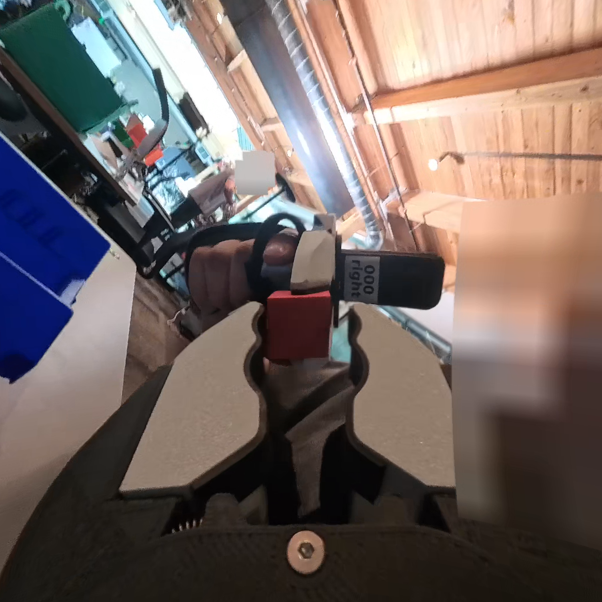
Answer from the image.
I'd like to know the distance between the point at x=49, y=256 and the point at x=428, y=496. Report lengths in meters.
I get 0.46 m.

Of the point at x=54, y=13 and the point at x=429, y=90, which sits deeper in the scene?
The point at x=429, y=90, I'd say.

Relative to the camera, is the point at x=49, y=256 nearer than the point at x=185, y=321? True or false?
True

